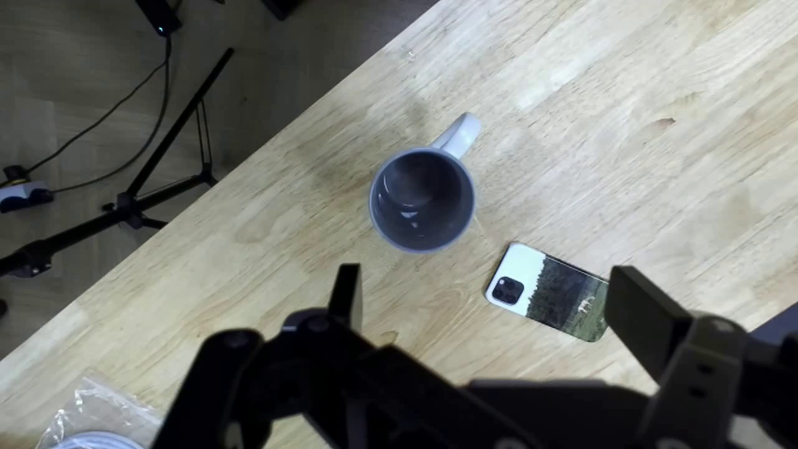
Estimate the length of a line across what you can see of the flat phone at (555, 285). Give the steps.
Real size ≈ 7.5 cm
Endpoints: (540, 322), (565, 261)
Size in the image = √((565 - 540)² + (322 - 261)²) = 66 px
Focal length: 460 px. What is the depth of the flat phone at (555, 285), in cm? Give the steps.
Depth = focal length · real size / size in the image = 460 · 7.5 / 66 = 52.3 cm
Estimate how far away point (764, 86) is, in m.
0.471
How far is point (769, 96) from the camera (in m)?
0.474
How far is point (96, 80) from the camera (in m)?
1.087
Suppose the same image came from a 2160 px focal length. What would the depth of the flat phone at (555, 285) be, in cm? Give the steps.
Depth = focal length · real size / size in the image = 2160 · 7.5 / 66 = 245.5 cm
